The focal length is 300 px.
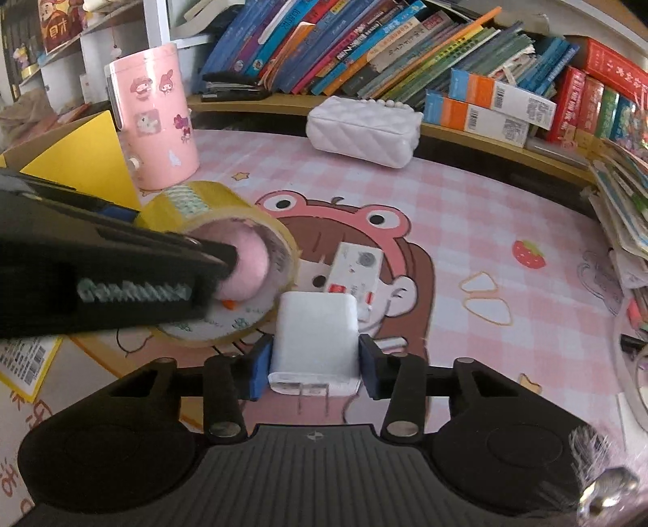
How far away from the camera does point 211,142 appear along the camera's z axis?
0.401m

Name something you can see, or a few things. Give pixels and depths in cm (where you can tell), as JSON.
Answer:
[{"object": "pink plush toy", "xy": [247, 268]}, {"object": "white charger plug", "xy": [316, 337], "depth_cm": 12.9}]

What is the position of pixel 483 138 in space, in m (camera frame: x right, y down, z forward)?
(0.220, -0.168, 0.319)

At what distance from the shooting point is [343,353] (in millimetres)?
124

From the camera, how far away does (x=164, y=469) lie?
1.63 inches

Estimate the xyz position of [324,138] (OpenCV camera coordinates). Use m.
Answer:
(0.014, -0.149, 0.323)

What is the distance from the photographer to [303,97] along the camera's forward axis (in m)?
0.434

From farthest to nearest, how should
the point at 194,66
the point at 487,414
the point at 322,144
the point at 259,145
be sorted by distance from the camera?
the point at 194,66 → the point at 259,145 → the point at 322,144 → the point at 487,414

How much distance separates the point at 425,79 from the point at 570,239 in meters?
0.286

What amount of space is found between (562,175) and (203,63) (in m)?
0.642

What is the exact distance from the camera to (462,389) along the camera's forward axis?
0.068 meters

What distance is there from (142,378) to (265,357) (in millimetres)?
52

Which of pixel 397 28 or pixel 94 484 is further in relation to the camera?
pixel 397 28

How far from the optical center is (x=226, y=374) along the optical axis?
8.1 cm

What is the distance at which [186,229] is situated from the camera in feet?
0.385

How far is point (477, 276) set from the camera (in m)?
0.207

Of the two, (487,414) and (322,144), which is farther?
(322,144)

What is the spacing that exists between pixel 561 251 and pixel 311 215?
0.831ft
